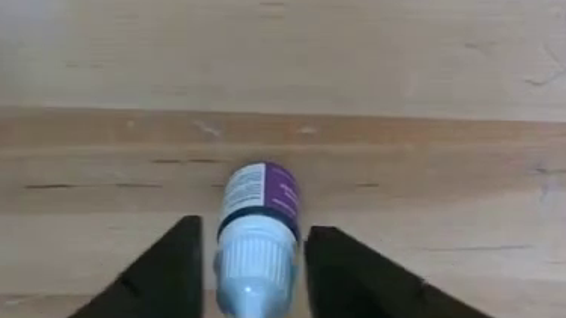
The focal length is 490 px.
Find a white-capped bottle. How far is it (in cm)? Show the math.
Pixel: (260, 211)
Endpoints: (218, 250), (295, 257)
Span in the image = sqrt((295 - 218)^2 + (257 - 250)^2) = 77 px
Actual span ≈ 1.6 cm
Depth = focal length * actual span / span in the image = 490 * 1.6 / 77 = 10.2 cm
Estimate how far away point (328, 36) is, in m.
0.109
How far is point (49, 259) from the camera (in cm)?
15.0
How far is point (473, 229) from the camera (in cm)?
12.7
